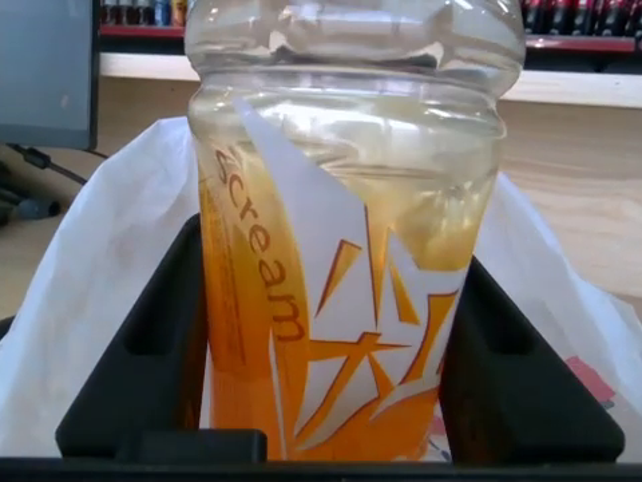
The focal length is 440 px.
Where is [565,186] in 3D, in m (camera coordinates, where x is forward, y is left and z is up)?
(0.405, -0.214, 0.048)

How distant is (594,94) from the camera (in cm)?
29.6

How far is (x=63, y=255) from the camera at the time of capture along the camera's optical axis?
15.0cm

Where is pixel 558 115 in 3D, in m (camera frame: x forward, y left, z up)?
(0.385, -0.198, 0.105)

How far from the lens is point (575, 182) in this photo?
0.402m

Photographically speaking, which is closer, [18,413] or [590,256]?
[18,413]

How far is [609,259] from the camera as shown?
0.416 metres

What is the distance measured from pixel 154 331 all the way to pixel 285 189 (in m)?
0.038

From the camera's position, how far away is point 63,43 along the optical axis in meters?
0.335

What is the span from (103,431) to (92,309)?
4.55 inches

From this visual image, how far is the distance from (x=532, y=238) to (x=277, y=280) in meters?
0.182

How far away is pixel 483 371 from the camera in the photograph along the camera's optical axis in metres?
0.080

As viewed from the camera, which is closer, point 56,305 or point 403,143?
point 403,143

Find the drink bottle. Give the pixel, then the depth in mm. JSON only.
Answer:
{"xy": [351, 201], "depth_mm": 74}

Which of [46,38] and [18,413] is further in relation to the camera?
[46,38]

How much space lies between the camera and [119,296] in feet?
0.604

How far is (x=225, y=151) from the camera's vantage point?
0.078 metres

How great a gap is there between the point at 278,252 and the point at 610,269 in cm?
43.4
